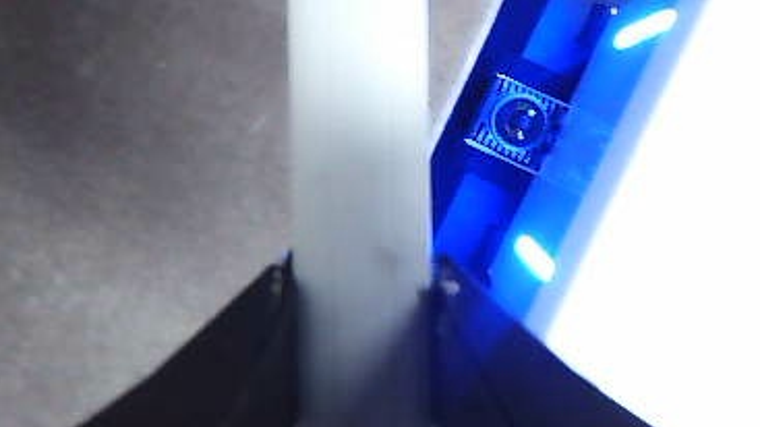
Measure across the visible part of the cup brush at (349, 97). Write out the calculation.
Actual size ≈ 1.7 cm
Opposite edges: (290, 98), (425, 96)
Size in the image = √((425 - 290)² + (98 - 96)²) = 135 px
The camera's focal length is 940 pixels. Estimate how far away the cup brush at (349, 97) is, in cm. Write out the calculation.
Depth = focal length × actual size / size in the image = 940 × 1.7 / 135 = 11.8 cm
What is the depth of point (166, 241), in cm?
24.2
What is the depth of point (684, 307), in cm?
25.5
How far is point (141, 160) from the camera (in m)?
0.242
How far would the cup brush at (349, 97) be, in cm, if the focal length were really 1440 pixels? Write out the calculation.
Depth = focal length × actual size / size in the image = 1440 × 1.7 / 135 = 18.1 cm
